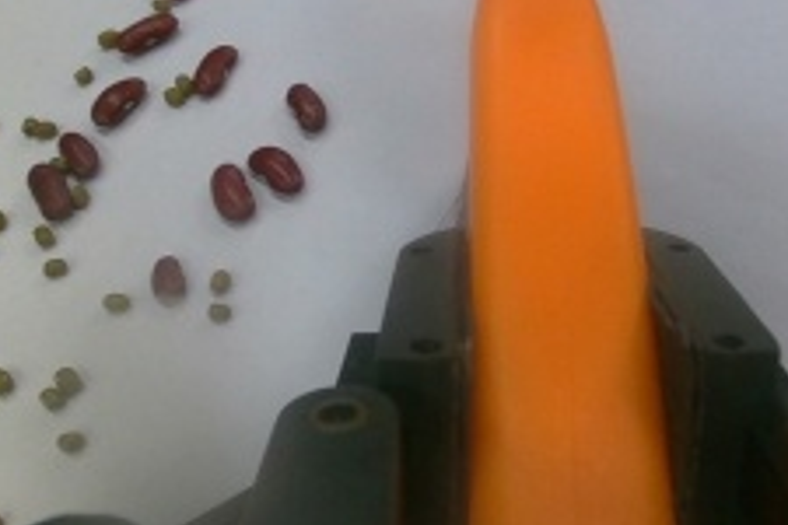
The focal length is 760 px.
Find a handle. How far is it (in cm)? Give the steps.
Pixel: (558, 264)
Edges: (470, 252), (642, 246)
Span in the image = √((642 − 470)² + (252 − 246)²) = 172 px
Actual span ≈ 2.0 cm
Depth = focal length × actual span / span in the image = 760 × 2.0 / 172 = 8.8 cm
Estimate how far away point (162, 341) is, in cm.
16.2
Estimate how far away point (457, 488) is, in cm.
7.9
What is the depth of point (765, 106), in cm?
19.6
